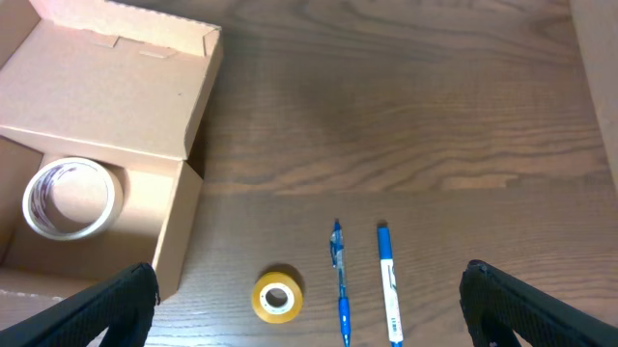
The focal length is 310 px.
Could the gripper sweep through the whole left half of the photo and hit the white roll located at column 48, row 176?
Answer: Yes.
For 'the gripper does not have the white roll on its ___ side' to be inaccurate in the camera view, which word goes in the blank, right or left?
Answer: Left.
